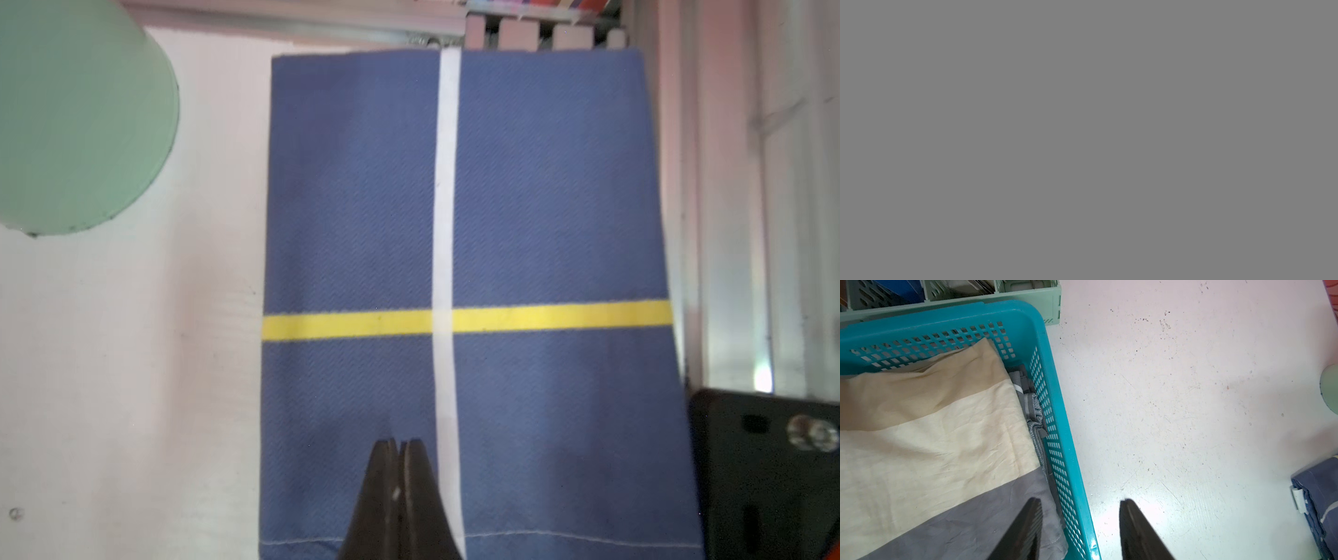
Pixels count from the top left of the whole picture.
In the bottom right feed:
Viewed through the wrist-mounted camera, the basket at (979,312) is displaced vertically from the gripper's boresight by 0.068 meters up.
The distance from the fingertips to the folded pillowcase at (917,454) is 0.226 meters.
The lateral move that lines the hand up with the basket at (979,312) is 0.113 meters to the left.
